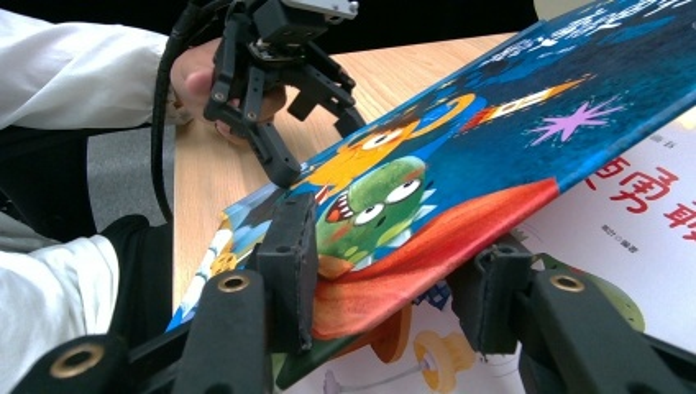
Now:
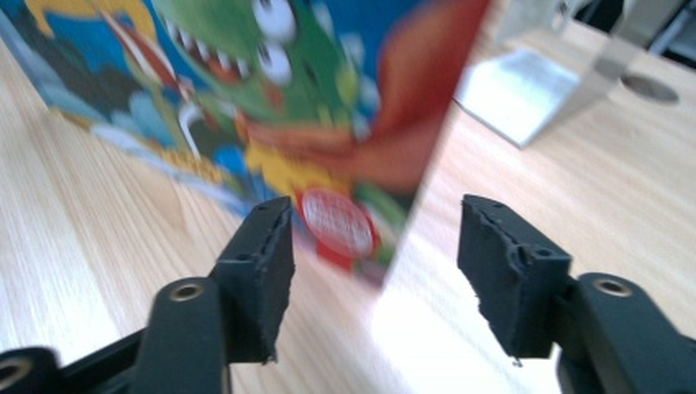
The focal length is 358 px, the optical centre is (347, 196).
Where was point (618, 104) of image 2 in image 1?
out of view
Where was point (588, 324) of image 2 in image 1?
on the gripper
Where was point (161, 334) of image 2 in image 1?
on the gripper
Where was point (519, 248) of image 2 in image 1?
on the gripper
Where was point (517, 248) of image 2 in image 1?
on the gripper
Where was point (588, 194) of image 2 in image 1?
out of view
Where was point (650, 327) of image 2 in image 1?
on the gripper
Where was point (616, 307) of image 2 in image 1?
on the gripper
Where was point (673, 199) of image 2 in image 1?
out of view
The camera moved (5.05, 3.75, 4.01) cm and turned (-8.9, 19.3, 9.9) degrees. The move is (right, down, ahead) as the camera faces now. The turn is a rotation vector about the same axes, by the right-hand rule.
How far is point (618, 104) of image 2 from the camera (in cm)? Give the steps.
Same point in image 1: out of view, so can't triangulate
Estimated depth ≈ 29.6 cm
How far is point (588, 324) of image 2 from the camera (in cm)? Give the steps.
Same point in image 1: it moves with the camera, so can't triangulate
Estimated depth ≈ 5.7 cm
